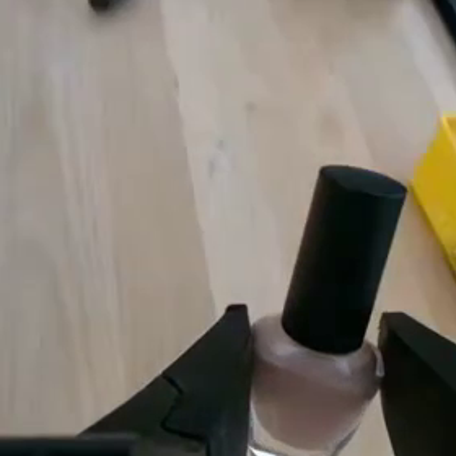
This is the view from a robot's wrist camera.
Query: From where this photo was taken, how far away is the black cap @ (344, 254)? Round it. Say it as you would aloud.
Result: Four inches
Query: What depth would a depth sensor at the camera report for the pale pink nail polish bottle @ (326, 328)? Round it. Say it as you would aloud.
Result: Four inches
